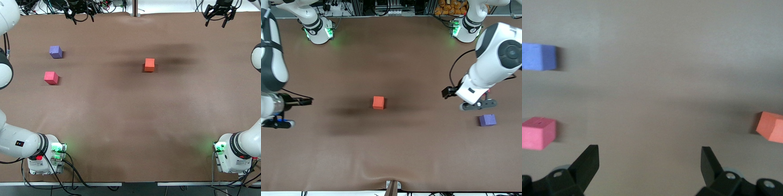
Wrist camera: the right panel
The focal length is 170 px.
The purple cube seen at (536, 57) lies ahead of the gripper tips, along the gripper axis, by 23 cm.
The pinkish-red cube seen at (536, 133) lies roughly 40 cm from the fingertips.
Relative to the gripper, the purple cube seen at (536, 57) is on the left.
